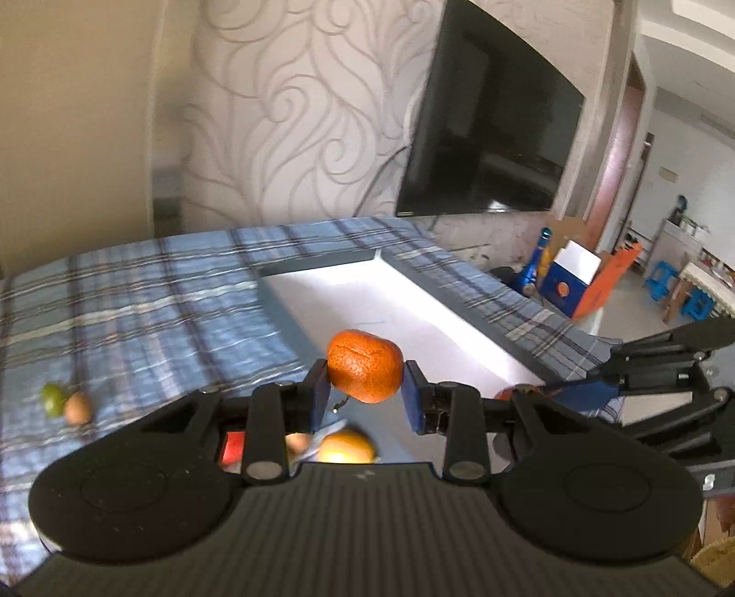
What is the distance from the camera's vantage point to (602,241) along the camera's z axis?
2693mm

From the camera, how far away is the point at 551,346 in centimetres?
39.0

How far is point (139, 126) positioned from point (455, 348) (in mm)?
511

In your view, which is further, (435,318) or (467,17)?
(467,17)

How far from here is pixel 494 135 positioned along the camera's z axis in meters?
0.80

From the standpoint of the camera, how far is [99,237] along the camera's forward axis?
1.333ft

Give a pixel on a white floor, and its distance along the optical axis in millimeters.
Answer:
(404, 322), 384 millimeters

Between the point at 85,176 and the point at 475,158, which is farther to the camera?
the point at 475,158

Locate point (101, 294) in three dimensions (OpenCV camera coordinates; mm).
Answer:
(-300, 6, 304)

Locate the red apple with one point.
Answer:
(505, 394)

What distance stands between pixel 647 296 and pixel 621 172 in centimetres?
193.7

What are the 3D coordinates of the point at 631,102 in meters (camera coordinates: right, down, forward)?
(2.012, -1.415, 1.718)

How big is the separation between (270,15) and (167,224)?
0.39 meters

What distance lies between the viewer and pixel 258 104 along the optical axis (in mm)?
512

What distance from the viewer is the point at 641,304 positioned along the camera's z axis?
2874mm

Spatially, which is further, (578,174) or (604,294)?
(578,174)

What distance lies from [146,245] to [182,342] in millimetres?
171

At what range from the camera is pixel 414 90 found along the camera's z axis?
2.257 feet

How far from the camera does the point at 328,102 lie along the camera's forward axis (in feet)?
1.93
